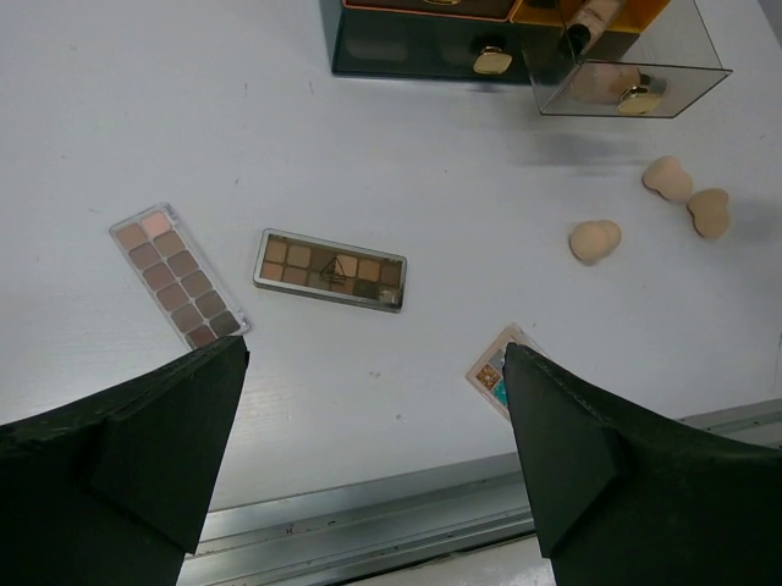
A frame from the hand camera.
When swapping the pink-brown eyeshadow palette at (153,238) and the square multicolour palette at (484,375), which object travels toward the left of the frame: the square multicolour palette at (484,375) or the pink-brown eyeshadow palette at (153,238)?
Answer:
the square multicolour palette
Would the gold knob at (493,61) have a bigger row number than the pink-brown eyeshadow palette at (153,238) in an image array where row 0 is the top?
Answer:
no
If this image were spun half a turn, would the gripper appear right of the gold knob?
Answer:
yes
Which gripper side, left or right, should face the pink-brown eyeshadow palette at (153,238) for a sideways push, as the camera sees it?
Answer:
left
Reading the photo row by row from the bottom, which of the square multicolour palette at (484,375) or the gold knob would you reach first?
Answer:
the square multicolour palette
